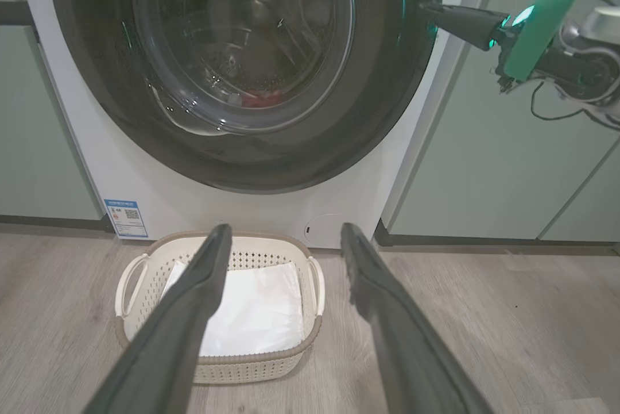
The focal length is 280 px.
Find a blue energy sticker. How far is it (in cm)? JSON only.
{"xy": [125, 218], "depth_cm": 63.0}
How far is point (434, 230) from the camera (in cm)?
68.6
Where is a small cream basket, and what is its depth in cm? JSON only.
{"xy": [250, 368], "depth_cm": 40.3}
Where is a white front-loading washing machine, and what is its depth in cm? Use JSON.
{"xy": [170, 202], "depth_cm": 59.9}
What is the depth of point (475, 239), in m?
0.724
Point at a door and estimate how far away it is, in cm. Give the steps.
Position in the image: (342, 138)
Endpoints: (95, 96), (411, 96)
Size in pixels = 411 − 95 = 316 px
Actual size ≈ 47.6 cm
Depth = focal length × actual size / size in pixels = 280 × 47.6 / 316 = 42.2 cm
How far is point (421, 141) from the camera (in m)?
0.530
